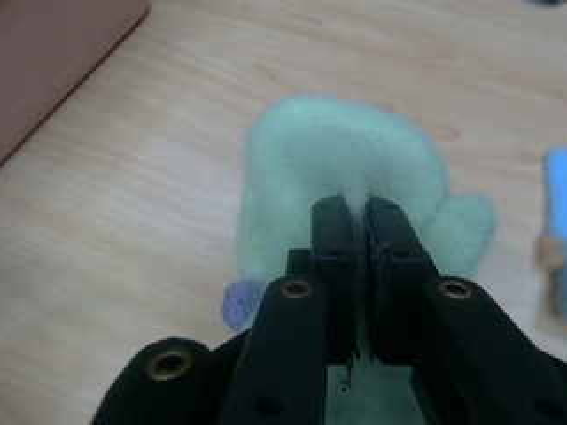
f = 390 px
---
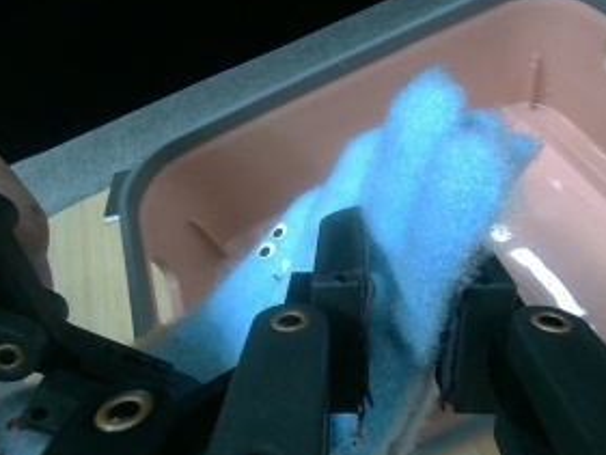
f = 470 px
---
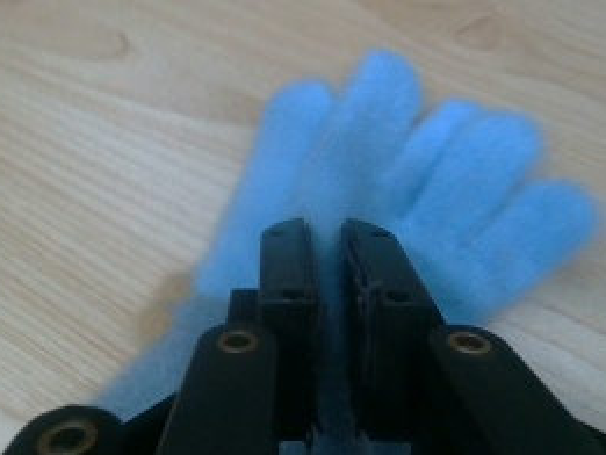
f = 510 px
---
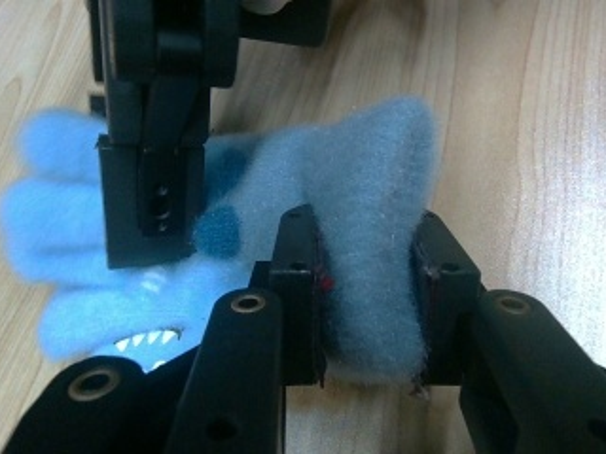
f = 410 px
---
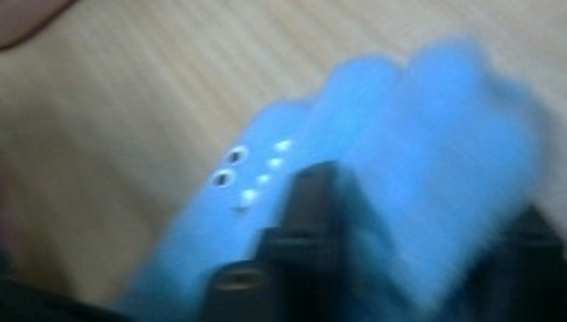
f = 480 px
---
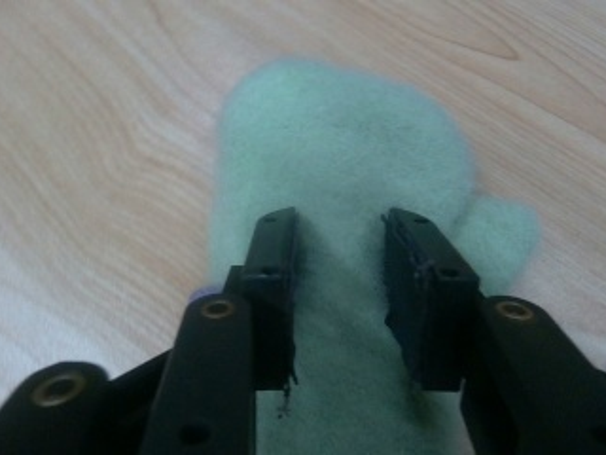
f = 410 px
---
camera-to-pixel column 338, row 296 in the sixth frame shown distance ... 10 centimetres
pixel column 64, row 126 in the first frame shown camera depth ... 25 centimetres
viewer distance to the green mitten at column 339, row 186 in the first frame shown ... 10 centimetres
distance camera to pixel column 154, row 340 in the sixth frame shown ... 11 centimetres
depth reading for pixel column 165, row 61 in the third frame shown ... 15 centimetres
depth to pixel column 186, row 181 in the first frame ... 23 centimetres
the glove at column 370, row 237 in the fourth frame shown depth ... 8 centimetres
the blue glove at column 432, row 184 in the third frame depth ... 11 centimetres
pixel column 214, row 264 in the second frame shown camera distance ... 30 centimetres
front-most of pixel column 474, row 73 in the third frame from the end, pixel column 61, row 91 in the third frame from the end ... pixel column 474, row 73 in the third frame from the end
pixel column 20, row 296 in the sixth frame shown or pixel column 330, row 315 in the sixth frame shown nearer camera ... pixel column 330, row 315 in the sixth frame shown
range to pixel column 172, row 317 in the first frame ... 19 centimetres
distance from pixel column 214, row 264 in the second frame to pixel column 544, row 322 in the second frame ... 25 centimetres
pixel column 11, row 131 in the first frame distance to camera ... 24 centimetres
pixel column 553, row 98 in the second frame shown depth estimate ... 29 centimetres
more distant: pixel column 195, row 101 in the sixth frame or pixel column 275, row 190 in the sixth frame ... pixel column 195, row 101 in the sixth frame
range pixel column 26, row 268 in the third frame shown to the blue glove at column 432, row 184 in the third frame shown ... 10 centimetres
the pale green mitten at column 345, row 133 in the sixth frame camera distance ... 11 centimetres
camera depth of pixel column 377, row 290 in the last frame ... 10 centimetres
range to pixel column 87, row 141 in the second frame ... 139 centimetres
